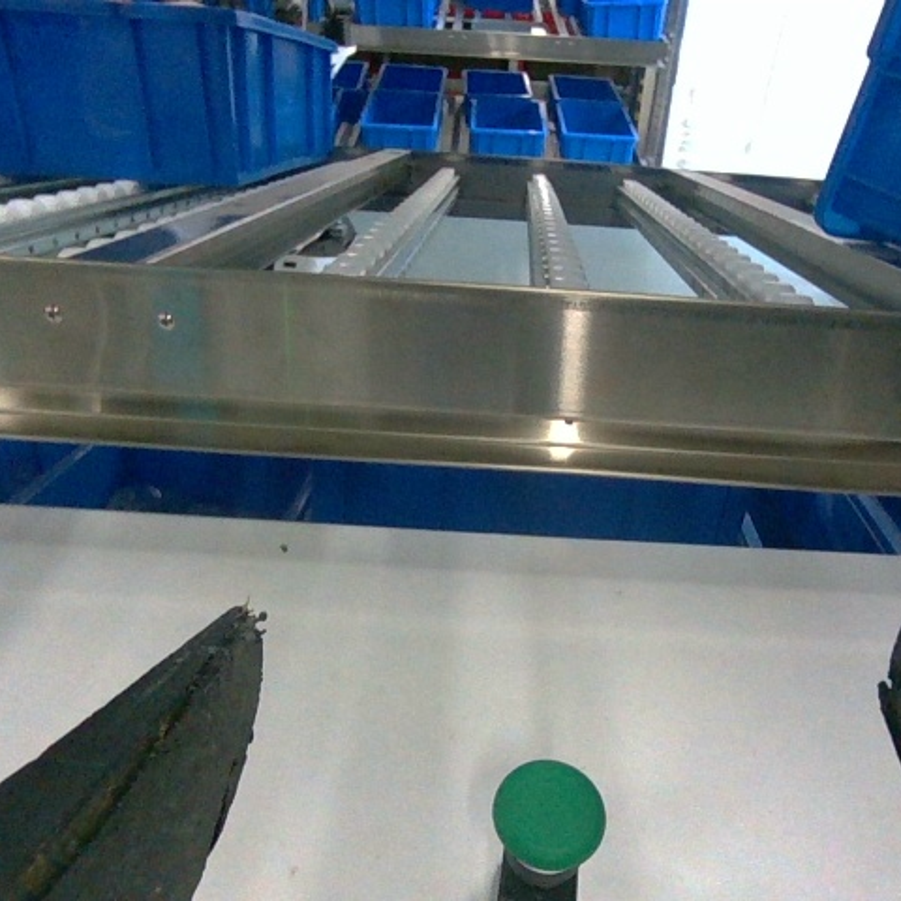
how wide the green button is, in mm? Somewhere near 36 millimeters.
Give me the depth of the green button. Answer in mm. Estimated at 249 millimeters.
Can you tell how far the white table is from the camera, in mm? Its depth is about 419 millimeters.
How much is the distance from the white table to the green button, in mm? That's roughly 178 millimeters.
